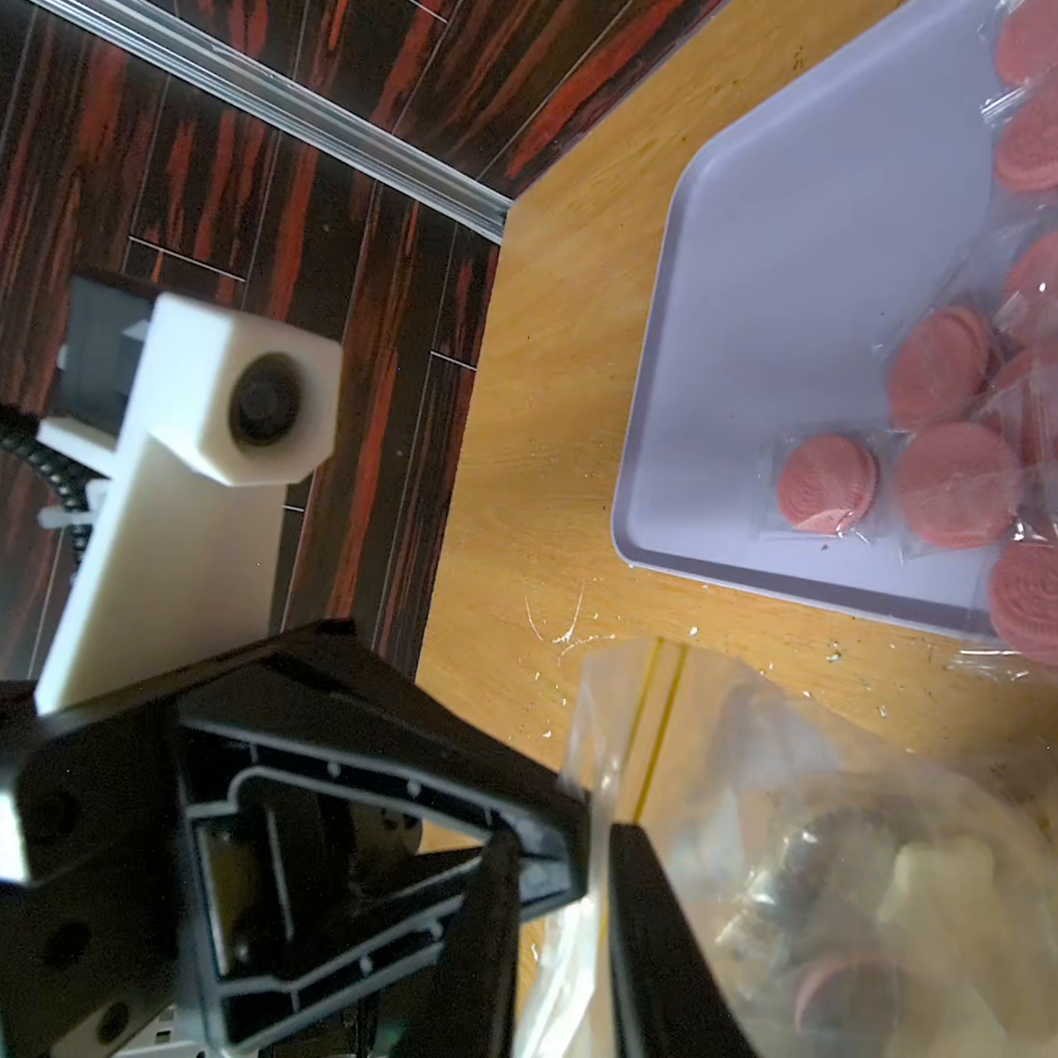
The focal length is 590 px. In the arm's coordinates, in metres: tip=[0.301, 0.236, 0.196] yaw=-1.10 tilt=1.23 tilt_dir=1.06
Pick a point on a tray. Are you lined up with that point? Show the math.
Tray: pixel (830, 204)
Going straight down, the gripper lands at: (1043, 847)
Offset right in the image ~ -0.013 m
Offset up in the image ~ 0.281 m
Image right, in the arm's axes = (cos(yaw), sin(yaw)) = (cos(-1.10), sin(-1.10)) = (0.454, -0.891)
Image up, in the arm's axes = (-sin(yaw), cos(yaw)) = (0.891, 0.454)
Move = offset right * image right + offset up * image up = -0.013 * (0.454, -0.891) + 0.281 * (0.891, 0.454) = (0.244, 0.139) m
Target = tip + move = (0.301, 0.236) + (0.244, 0.139) = (0.545, 0.375) m
Length of the move = sqrt(0.244**2 + 0.139**2) = 0.281 m
Lined up (within 0.02 m)? 0.281 >= 0.02, so no
